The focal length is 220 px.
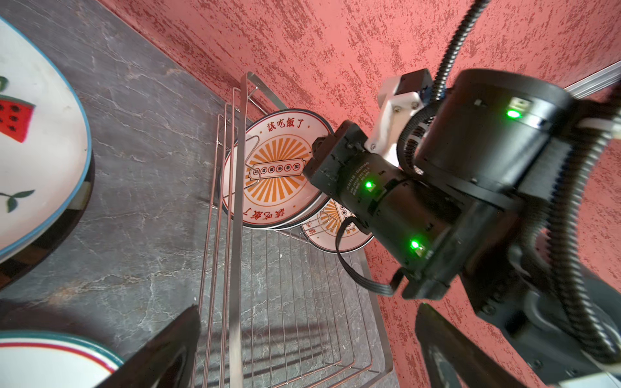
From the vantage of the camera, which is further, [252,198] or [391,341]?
[391,341]

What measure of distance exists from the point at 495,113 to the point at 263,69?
1.368 ft

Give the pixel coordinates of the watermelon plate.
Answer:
(40, 160)

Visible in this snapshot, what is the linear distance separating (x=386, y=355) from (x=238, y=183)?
35.9 cm

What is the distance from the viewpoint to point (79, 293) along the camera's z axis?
6.98 inches

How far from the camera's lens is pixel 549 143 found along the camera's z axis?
110 mm

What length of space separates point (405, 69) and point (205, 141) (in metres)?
0.435

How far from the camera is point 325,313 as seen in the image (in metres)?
0.442

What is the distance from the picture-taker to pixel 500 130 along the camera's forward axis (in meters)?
0.110

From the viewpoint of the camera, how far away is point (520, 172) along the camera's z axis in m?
0.115

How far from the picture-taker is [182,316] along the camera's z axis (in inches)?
3.38

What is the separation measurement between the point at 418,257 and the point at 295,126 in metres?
0.252

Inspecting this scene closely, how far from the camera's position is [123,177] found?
238 millimetres

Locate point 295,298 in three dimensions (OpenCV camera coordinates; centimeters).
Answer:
(-2.2, 17.6, 38.7)

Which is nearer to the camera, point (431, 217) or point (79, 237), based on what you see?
point (431, 217)

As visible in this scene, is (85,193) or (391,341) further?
(391,341)

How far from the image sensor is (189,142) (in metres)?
0.330

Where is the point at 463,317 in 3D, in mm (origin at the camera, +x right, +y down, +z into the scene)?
(443, 332, 617)
